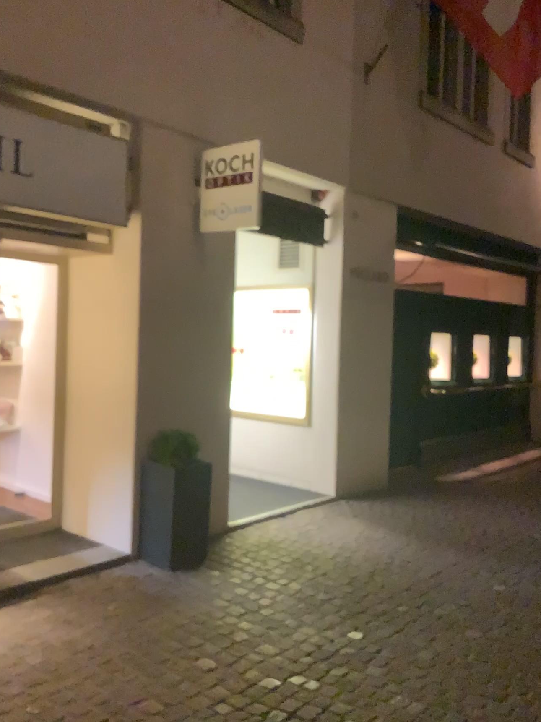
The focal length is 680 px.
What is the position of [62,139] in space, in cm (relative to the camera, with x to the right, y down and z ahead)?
(-131, -140, 427)

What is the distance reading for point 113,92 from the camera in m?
4.51

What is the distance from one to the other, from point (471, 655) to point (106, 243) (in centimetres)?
348

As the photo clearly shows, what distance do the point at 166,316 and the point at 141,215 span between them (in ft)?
2.41

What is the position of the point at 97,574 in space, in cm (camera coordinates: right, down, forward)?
(-113, 139, 448)

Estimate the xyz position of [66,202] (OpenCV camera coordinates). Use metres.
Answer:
(-1.31, -1.01, 4.33)

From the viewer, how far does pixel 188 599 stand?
419 centimetres

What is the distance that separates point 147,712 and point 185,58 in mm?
4184

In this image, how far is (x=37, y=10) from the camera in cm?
402

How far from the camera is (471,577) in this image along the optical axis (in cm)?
460

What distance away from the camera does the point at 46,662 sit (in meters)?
3.39

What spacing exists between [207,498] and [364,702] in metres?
2.20

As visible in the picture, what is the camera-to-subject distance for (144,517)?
4819mm

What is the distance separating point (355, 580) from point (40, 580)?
200 cm

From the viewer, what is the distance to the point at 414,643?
12.0 feet

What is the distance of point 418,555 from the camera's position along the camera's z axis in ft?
16.4

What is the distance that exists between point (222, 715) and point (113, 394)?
2566 millimetres

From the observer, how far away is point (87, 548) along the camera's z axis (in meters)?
4.81
